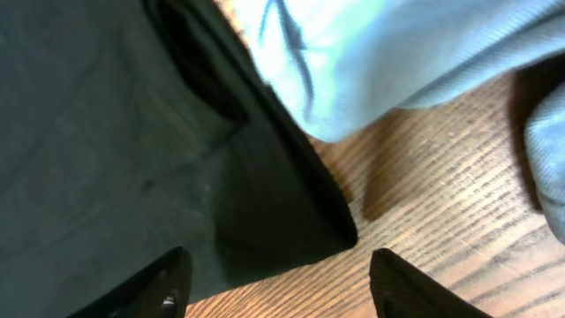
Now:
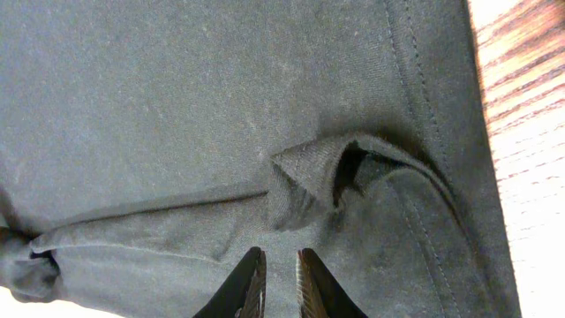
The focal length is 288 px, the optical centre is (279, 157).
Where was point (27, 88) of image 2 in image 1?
out of view
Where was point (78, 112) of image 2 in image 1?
out of view
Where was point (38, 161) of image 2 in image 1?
out of view
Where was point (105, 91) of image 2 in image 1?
out of view
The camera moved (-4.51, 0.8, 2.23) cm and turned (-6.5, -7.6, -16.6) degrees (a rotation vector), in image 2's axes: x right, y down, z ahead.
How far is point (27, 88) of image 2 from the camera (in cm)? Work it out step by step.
In image 1: out of view, so can't triangulate
Estimated depth: about 21.9 cm
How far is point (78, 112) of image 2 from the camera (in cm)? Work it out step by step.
In image 1: out of view, so can't triangulate
Estimated depth: about 19.7 cm
